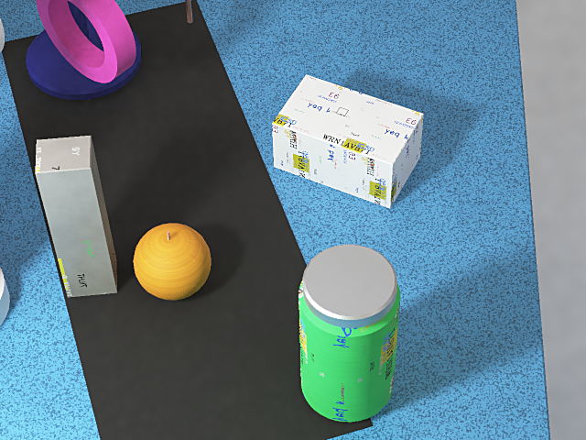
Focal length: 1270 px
Question: Need depth of the box at (347, 140) from the camera. Measure in centimeters. Number only.
Answer: 122.0

Question: Say the depth of the jar at (348, 332). Measure in centimeters. Number only.
Answer: 99.0

Question: Tell me the distance between the jar at (348, 332) and the box at (347, 140). Measure in centimeters. Number only.
Answer: 28.2

Question: From the viewpoint of this shot, is the spot at (461, 7) under 300 centimeters away?
Answer: yes

Question: What distance is there between the spot at (58, 226) and the spot at (35, 50)? Measure in centimeters. Number only.
Answer: 34.3

Question: Please report how much more distance separates the camera from the spot at (35, 50) than from the spot at (321, 312). Measure in centimeters. Number only.
Answer: 40.0

